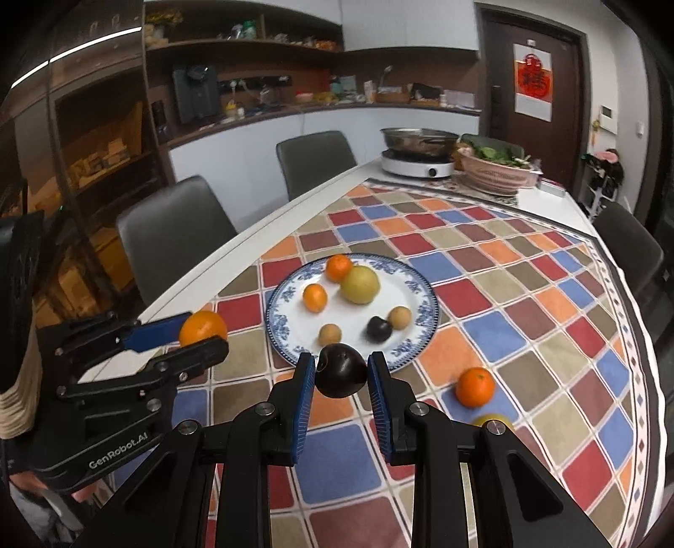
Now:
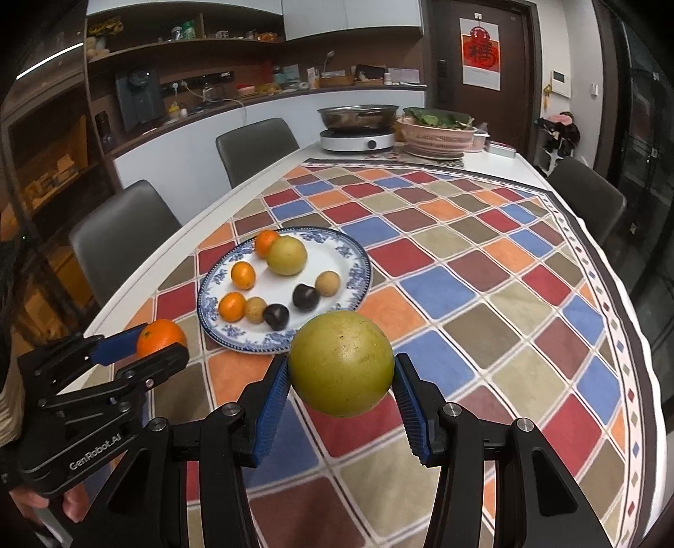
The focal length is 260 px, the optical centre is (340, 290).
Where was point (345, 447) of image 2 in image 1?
[405, 471]
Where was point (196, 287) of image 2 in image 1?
[261, 300]
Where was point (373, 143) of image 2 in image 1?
[433, 172]
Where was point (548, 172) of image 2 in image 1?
[591, 210]
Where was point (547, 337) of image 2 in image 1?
[581, 386]
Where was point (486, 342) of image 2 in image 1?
[531, 387]
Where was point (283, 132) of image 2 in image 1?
[342, 145]
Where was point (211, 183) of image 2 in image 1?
[266, 187]
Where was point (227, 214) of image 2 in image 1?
[290, 226]
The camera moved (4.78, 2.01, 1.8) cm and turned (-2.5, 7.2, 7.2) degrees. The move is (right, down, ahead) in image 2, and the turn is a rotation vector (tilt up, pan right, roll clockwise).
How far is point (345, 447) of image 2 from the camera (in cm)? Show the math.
In image 1: (405, 471)
Lens distortion: too large to triangulate
Depth ≈ 17.3 cm
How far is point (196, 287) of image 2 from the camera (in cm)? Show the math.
In image 1: (261, 300)
Lens distortion: too large to triangulate
Depth ≈ 32.9 cm
